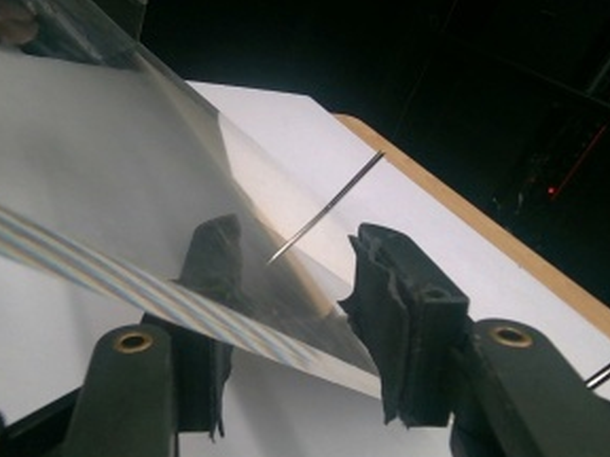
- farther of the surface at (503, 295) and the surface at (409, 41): the surface at (409, 41)
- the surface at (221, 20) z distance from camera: 1.21 m
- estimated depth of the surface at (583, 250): 1.75 m
